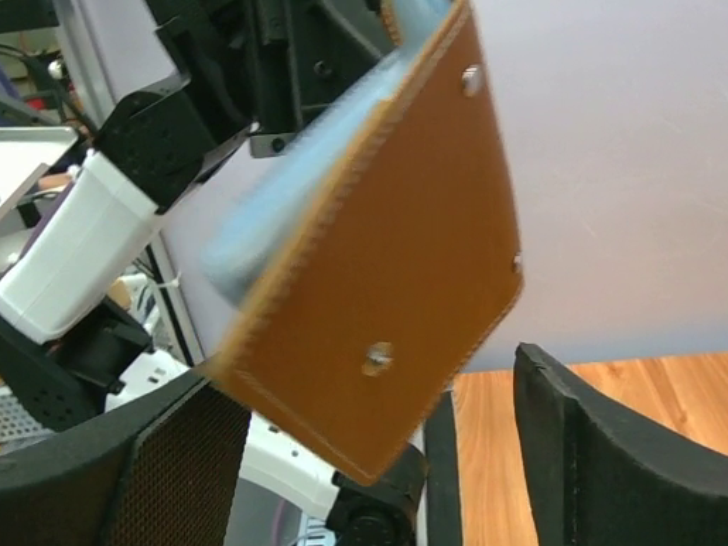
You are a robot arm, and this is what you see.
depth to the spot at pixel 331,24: 22.4 centimeters.
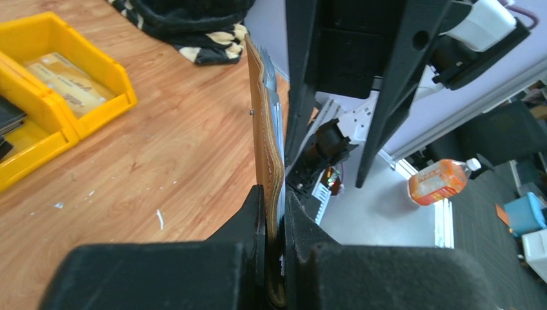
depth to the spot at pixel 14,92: 37.9 centimeters.
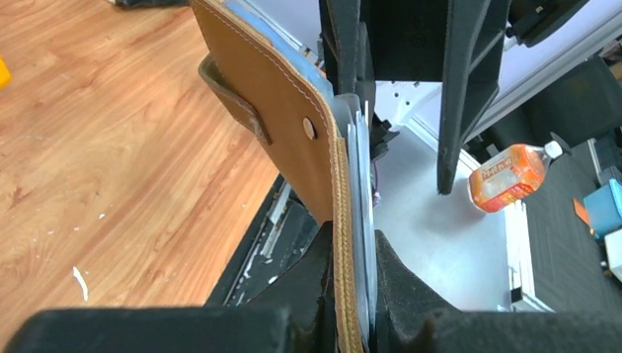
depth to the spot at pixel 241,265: 52.0 centimeters.
